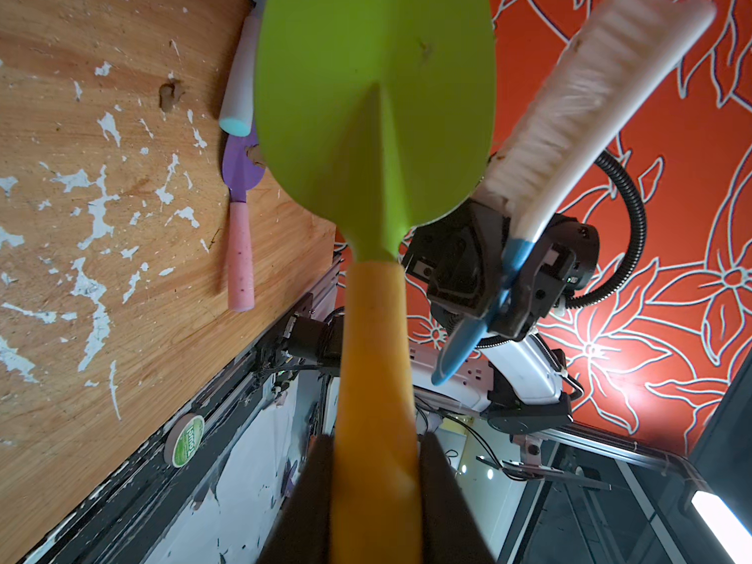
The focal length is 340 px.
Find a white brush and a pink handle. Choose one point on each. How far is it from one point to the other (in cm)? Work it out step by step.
White brush: pixel (586, 90), depth ≈ 14.2 cm
Pink handle: pixel (239, 251), depth ≈ 33.4 cm
Difference across the image ≈ 22.9 cm
Depth difference = 33.4 − 14.2 = 19.2 cm
Distance = √(difference across the image² + depth difference²) = √(22.9² + 19.2²) = 29.9 cm
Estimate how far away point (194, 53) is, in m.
0.26
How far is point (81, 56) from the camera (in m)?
0.18
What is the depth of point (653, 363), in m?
0.76
